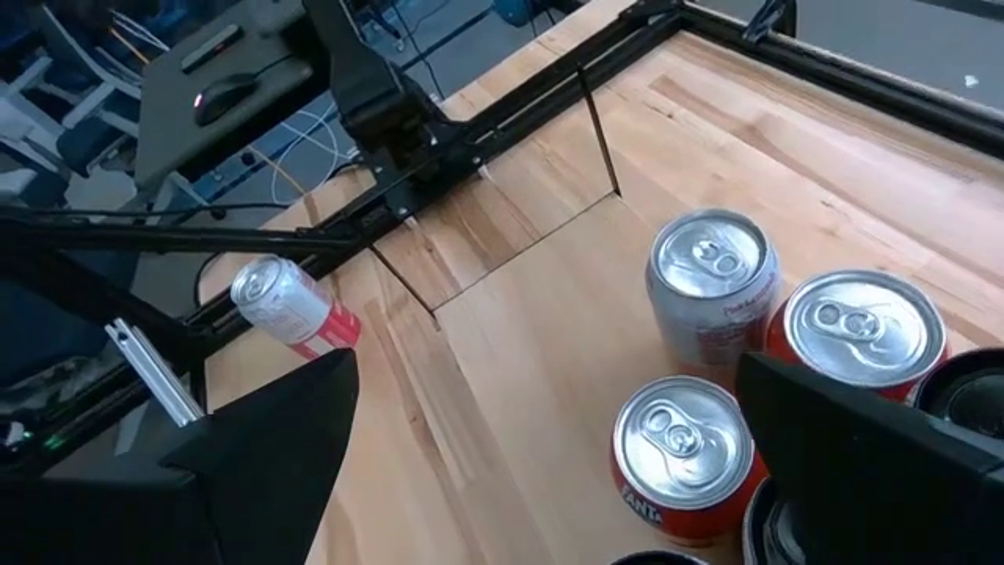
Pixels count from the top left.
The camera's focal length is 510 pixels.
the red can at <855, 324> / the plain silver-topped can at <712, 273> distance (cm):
6
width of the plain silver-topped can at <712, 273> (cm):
6
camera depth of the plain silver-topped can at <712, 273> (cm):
25
